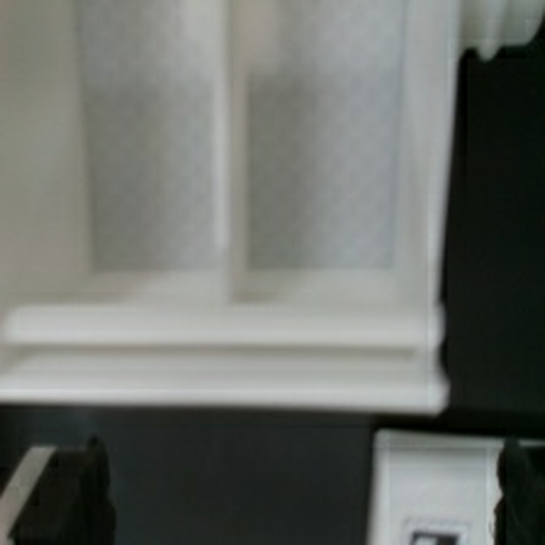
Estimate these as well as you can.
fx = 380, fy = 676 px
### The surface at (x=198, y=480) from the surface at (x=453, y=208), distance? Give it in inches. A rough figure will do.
5 in.

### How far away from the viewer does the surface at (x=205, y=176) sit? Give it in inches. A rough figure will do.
6 in.

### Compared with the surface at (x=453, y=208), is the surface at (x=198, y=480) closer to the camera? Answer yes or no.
No.

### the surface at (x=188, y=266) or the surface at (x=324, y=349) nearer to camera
The surface at (x=324, y=349).

